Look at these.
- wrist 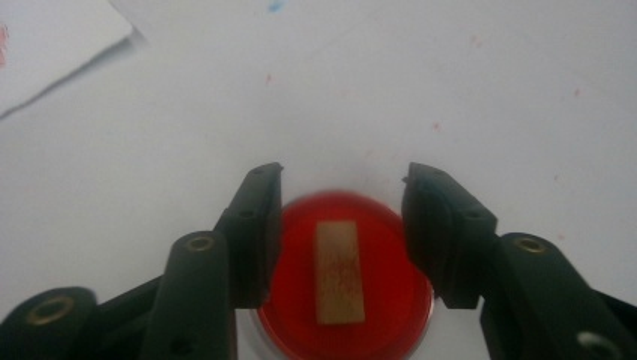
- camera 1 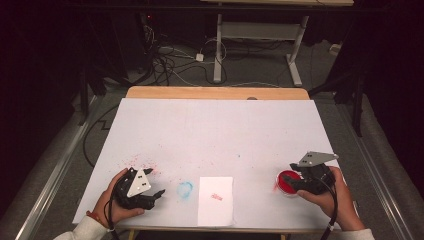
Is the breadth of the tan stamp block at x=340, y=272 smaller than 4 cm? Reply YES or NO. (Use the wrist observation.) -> YES
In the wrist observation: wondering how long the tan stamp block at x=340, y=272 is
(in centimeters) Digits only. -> 3.5
